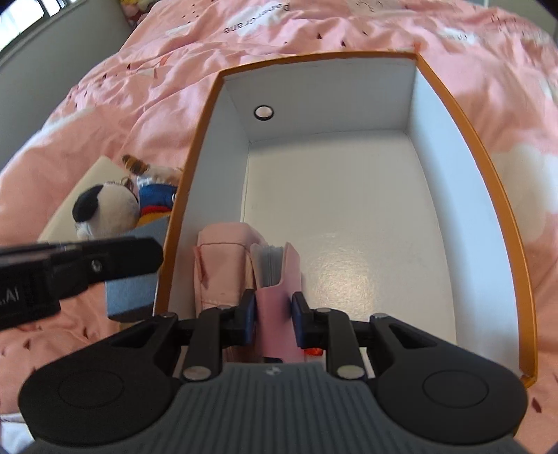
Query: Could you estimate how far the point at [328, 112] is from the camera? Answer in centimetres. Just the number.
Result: 28.4
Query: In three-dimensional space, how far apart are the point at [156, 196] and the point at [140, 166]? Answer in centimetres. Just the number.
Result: 3.9
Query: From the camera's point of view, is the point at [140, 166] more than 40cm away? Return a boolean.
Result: false
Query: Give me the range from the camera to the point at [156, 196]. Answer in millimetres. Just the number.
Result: 251
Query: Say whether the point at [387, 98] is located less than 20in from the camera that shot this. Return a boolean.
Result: true
